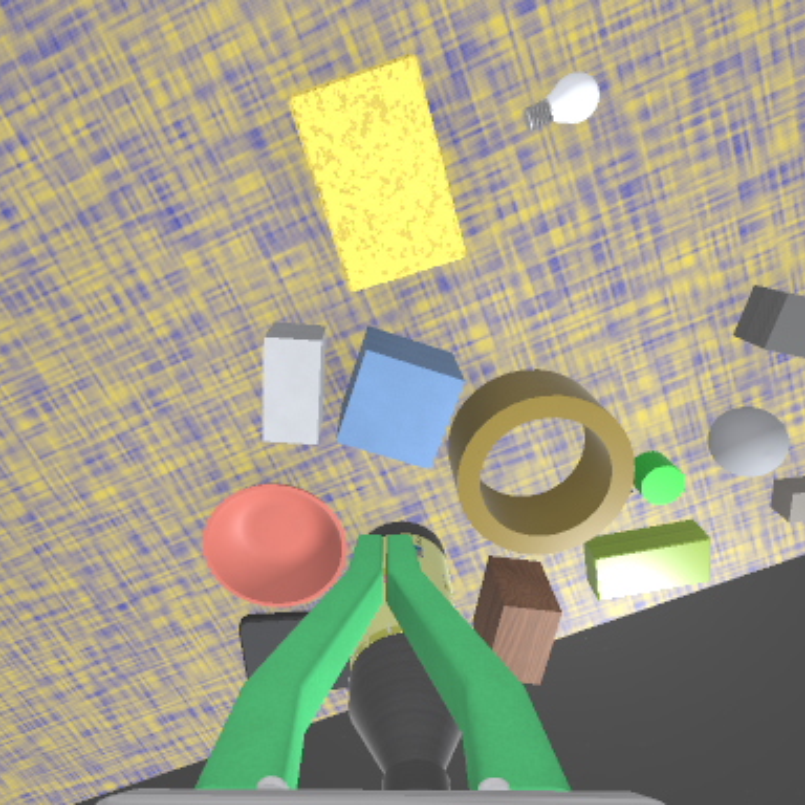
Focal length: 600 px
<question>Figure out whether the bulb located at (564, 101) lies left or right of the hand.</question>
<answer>right</answer>
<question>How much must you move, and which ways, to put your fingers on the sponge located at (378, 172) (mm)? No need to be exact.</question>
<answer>left: 4 mm, up: 108 mm, forward: 164 mm</answer>
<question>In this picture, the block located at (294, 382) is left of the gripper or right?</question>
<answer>left</answer>
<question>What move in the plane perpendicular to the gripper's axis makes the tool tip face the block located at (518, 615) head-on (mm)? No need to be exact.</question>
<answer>right: 82 mm, down: 148 mm</answer>
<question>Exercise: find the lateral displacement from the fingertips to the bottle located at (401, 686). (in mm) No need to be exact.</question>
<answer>right: 7 mm</answer>
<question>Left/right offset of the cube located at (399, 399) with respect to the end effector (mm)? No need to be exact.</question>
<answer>right: 7 mm</answer>
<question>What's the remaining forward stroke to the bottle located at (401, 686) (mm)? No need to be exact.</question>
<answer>69 mm</answer>
